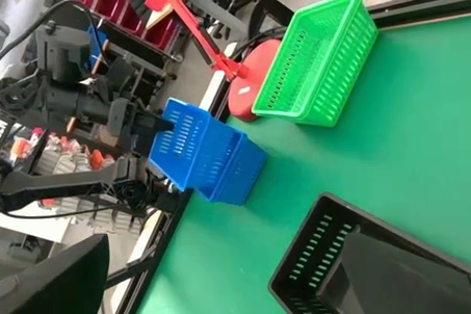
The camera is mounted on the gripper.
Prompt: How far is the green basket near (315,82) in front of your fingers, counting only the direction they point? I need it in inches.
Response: 11.6 in

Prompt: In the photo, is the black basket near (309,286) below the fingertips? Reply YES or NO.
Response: YES

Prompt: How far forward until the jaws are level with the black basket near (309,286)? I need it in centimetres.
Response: 18.6 cm

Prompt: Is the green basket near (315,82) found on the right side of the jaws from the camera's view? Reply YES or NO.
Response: YES

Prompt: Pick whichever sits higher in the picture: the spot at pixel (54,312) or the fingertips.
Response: the fingertips

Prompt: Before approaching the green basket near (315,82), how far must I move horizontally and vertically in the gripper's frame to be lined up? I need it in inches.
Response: right 4.9 in and up 1.4 in

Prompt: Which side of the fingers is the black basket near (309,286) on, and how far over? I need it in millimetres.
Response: right 105 mm

